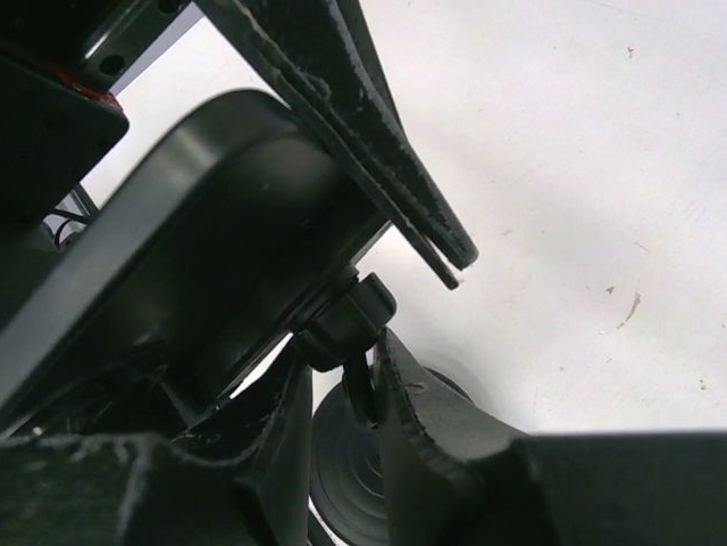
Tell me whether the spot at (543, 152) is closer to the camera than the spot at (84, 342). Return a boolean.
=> False
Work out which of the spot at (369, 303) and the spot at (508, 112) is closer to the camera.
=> The spot at (369, 303)
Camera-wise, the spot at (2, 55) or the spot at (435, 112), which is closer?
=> The spot at (2, 55)
